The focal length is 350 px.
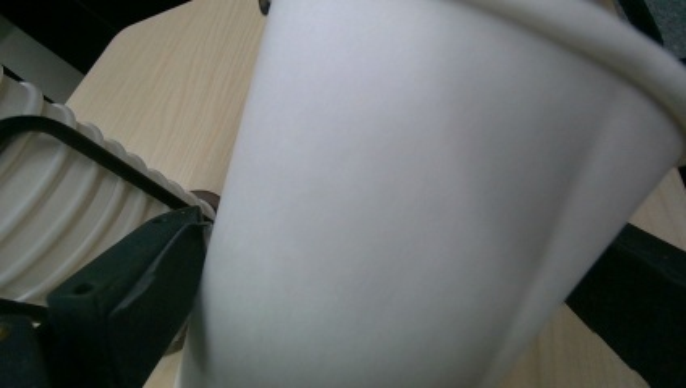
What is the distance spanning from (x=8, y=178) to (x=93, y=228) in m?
0.034

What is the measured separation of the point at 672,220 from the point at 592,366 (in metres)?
0.070

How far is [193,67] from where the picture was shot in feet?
1.229

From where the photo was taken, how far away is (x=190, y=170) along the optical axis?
0.280 metres

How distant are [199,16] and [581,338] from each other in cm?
49.8

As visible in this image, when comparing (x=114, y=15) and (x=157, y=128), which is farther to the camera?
(x=114, y=15)

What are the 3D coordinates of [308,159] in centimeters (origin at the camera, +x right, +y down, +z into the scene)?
(-0.6, -0.6, 6.0)

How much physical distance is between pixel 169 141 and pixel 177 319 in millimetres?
282

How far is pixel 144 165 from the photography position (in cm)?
18.3

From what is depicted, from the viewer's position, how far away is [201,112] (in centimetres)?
31.9

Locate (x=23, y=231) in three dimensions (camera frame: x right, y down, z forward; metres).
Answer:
(-0.116, 0.014, 0.126)

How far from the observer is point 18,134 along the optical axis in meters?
0.119

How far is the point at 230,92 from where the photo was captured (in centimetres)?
31.6

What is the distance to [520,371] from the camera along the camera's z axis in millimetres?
134

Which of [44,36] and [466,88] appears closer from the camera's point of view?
[466,88]

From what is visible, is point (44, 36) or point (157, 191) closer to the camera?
point (157, 191)

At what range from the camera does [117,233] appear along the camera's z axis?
15.4cm

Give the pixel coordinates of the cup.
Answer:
(421, 194)
